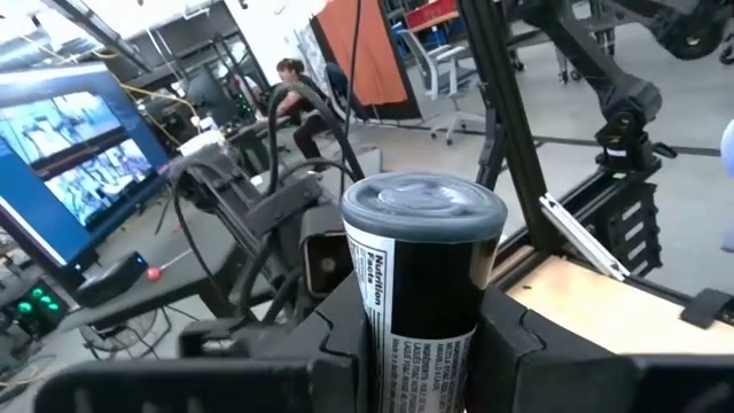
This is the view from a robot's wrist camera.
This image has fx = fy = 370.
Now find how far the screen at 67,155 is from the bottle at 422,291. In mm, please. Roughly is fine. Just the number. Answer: 1131
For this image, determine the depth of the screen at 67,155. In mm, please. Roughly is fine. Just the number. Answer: 899
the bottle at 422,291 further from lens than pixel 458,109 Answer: no
